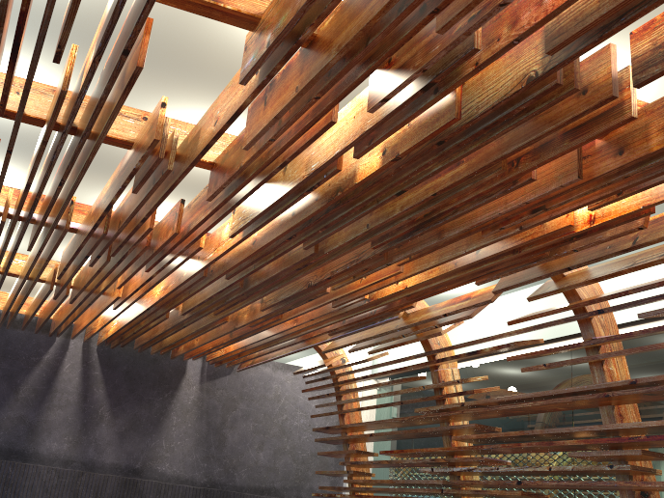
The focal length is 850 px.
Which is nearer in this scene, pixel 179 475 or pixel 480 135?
pixel 480 135

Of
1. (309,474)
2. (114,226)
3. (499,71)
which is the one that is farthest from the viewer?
(309,474)

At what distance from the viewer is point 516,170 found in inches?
138

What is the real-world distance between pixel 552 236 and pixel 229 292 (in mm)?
2472

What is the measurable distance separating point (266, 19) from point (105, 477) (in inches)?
259

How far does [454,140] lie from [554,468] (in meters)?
2.51

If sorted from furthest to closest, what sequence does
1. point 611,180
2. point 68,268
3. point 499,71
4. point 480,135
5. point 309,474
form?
point 309,474 → point 68,268 → point 611,180 → point 480,135 → point 499,71

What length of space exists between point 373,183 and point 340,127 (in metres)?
0.37

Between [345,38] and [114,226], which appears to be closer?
[345,38]

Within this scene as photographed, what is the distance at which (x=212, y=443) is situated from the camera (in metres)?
8.86

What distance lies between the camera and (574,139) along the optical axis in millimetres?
3191

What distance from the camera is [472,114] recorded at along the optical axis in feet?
10.1

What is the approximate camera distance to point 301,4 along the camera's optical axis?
96.4 inches

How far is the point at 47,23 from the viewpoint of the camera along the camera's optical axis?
2655 mm

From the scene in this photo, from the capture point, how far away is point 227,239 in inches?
194

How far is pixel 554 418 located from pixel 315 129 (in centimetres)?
439

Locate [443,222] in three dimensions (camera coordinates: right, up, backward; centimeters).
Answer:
(53, 13, -412)

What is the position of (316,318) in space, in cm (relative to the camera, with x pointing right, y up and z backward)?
(-12, -50, -641)

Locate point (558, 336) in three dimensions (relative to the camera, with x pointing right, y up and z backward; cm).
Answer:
(177, -67, -691)

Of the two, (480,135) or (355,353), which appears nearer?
(480,135)

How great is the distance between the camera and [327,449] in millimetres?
9381

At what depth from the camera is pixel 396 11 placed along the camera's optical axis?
8.13 feet

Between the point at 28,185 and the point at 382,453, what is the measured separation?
3.70 m
